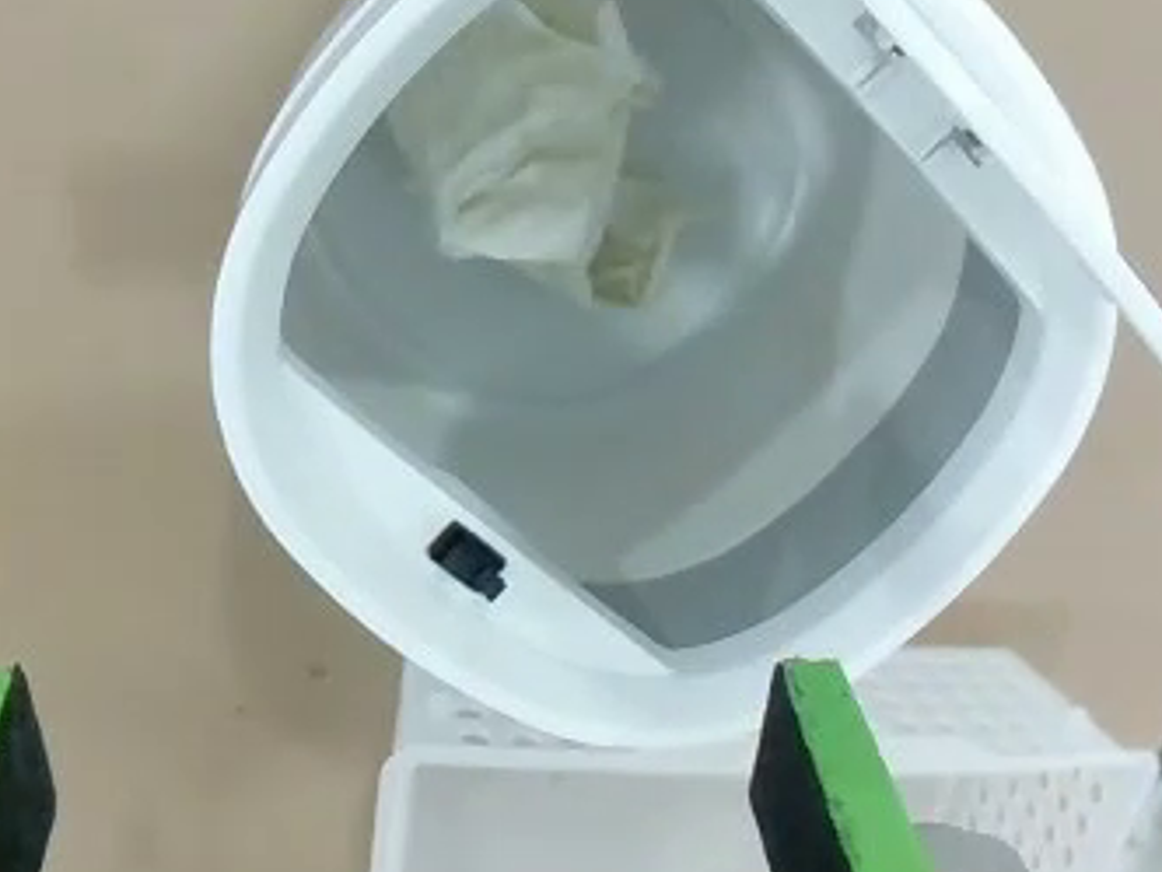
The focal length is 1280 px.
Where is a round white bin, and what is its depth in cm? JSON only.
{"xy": [596, 513], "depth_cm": 28.5}
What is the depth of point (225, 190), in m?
0.302
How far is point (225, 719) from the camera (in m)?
0.357
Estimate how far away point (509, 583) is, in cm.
20.3
